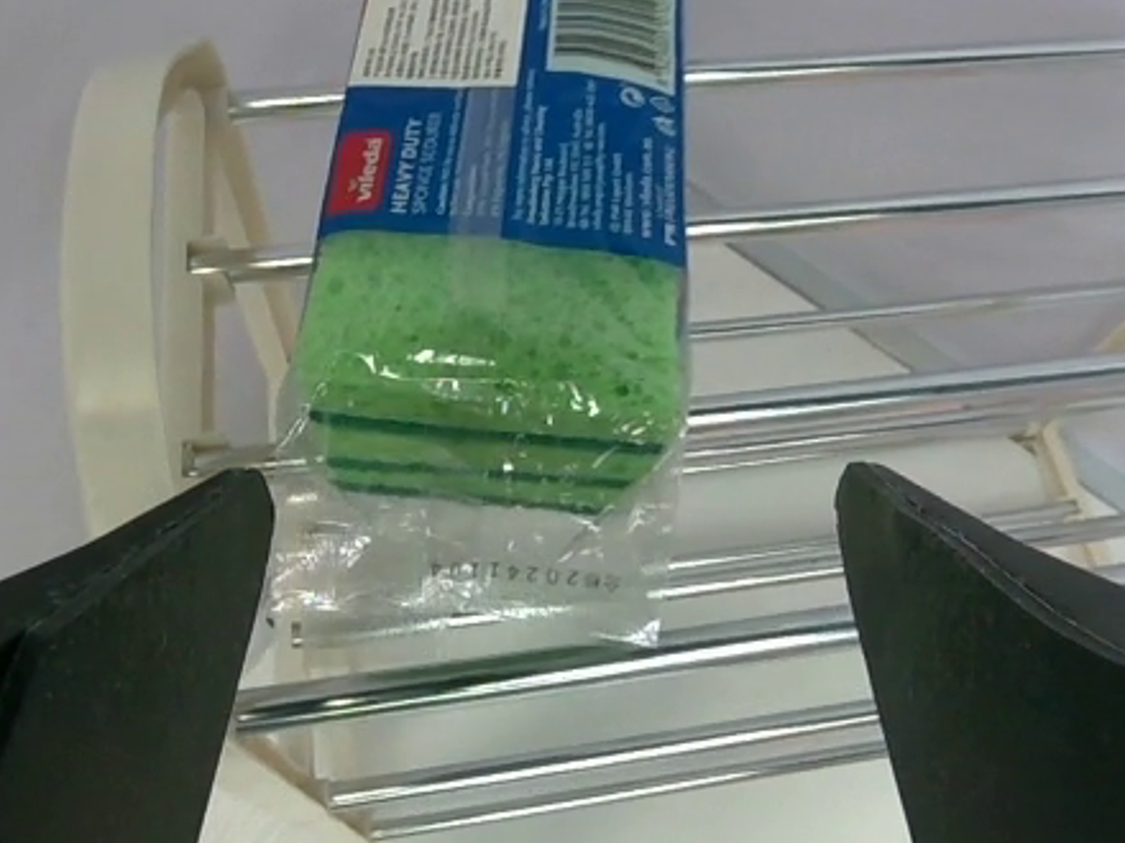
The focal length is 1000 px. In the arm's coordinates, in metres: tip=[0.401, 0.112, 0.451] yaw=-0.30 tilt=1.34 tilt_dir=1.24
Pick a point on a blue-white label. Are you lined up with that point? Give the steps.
Blue-white label: at (517, 75)
Going straight down, the gripper lands at: (524, 575)
Offset right in the picture: about -0.005 m
Offset up in the picture: about 0.100 m
Picture right, in the arm's axes = (cos(yaw), sin(yaw)) = (cos(-0.30), sin(-0.30)) = (0.955, -0.296)
Picture up, in the arm's axes = (-sin(yaw), cos(yaw)) = (0.296, 0.955)
Move = offset right * picture right + offset up * picture up = -0.005 * (0.955, -0.296) + 0.100 * (0.296, 0.955) = (0.025, 0.097) m
Goal = tip + move = (0.401, 0.112) + (0.025, 0.097) = (0.426, 0.209) m
Distance to move = sqrt(0.025^2 + 0.097^2) = 0.100 m
Lined up (within 0.02 m)? 0.100 >= 0.02, so no
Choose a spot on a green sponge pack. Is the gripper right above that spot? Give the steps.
Green sponge pack: at (489, 387)
Going straight down, the gripper lands at: (524, 575)
Offset right in the picture: about -0.009 m
Offset up in the picture: about 0.029 m
Picture right, in the arm's axes = (cos(yaw), sin(yaw)) = (cos(-0.30), sin(-0.30)) = (0.955, -0.296)
Picture up, in the arm's axes = (-sin(yaw), cos(yaw)) = (0.296, 0.955)
Move = offset right * picture right + offset up * picture up = -0.009 * (0.955, -0.296) + 0.029 * (0.296, 0.955) = (0.000, 0.030) m
Goal = tip + move = (0.401, 0.112) + (0.000, 0.030) = (0.401, 0.142) m
Distance to move = sqrt(0.000^2 + 0.030^2) = 0.030 m
Lined up (within 0.02 m)? 0.030 >= 0.02, so no
